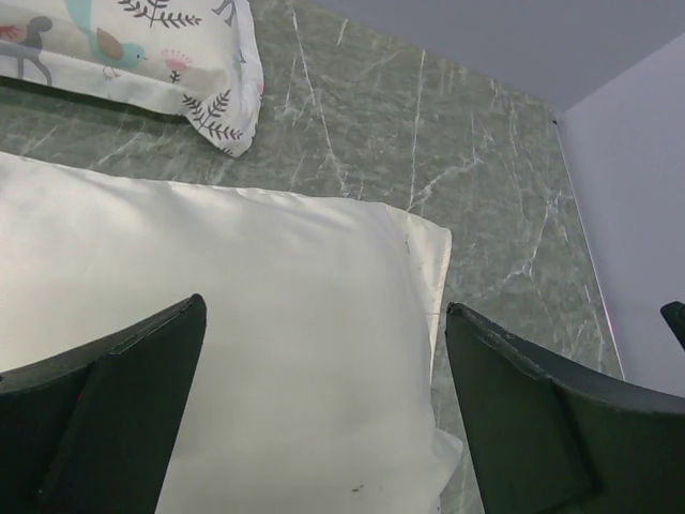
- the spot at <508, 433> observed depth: 9 cm
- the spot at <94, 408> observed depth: 8 cm
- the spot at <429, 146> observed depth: 63 cm
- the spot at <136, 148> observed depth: 41 cm
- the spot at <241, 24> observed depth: 47 cm
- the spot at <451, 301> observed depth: 55 cm
